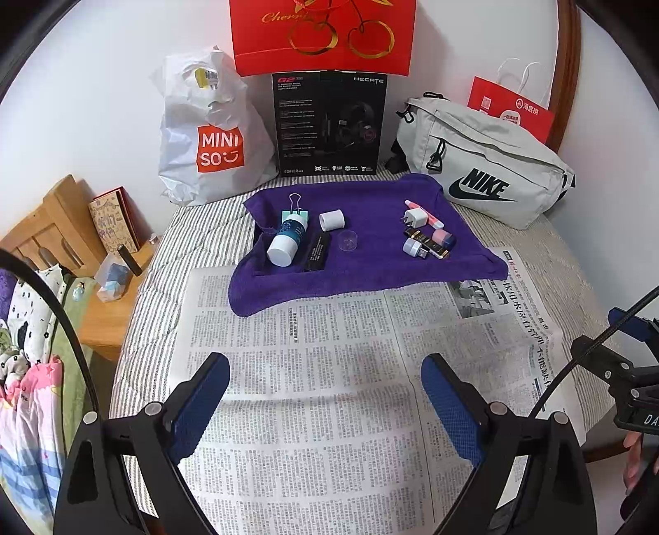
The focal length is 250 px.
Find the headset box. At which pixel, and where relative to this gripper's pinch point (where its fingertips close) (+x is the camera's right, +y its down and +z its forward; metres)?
[330,123], offset (0.009, -0.348, 0.284)

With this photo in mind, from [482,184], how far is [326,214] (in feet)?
1.026

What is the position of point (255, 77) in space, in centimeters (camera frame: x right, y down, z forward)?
(-13.7, -40.6, 35.3)

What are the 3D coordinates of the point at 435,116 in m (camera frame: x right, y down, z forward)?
(0.203, -0.312, 0.357)

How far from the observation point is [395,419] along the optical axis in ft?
0.720

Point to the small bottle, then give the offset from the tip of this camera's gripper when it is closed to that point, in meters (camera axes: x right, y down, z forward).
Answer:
[287, 240], offset (-0.050, -0.095, 0.198)

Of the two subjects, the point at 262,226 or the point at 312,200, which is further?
the point at 312,200

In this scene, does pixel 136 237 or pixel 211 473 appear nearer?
pixel 211 473

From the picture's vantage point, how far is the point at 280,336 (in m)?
0.285

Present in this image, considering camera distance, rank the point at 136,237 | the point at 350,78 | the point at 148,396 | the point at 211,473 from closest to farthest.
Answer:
the point at 211,473 → the point at 148,396 → the point at 350,78 → the point at 136,237

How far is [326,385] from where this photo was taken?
24.6 cm

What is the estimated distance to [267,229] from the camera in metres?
0.353

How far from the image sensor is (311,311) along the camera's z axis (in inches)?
12.07

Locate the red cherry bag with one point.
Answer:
(324,35)

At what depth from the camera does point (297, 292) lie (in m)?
0.309

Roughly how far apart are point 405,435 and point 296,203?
38.0cm

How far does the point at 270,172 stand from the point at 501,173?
1.532ft

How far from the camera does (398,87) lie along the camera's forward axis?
414 millimetres

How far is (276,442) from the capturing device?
20.6 centimetres

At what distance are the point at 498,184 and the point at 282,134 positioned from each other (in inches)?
17.03
